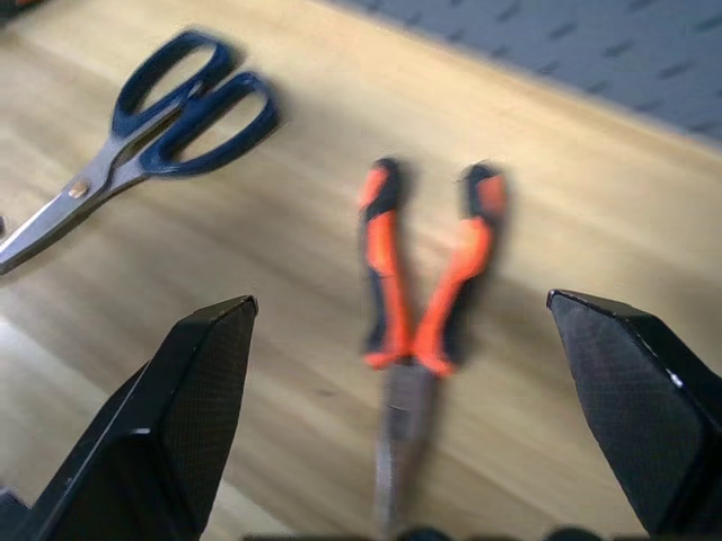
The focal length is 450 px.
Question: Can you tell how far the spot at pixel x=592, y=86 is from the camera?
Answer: approximately 20.3cm

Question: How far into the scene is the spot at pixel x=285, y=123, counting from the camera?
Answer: approximately 22.9cm

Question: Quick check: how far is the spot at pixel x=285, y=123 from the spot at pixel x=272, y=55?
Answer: approximately 4.6cm

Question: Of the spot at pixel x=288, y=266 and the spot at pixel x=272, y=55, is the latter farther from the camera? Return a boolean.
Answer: true

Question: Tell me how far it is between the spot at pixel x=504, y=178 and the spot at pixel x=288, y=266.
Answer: approximately 10.8cm

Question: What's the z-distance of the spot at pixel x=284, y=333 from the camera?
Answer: approximately 19.7cm

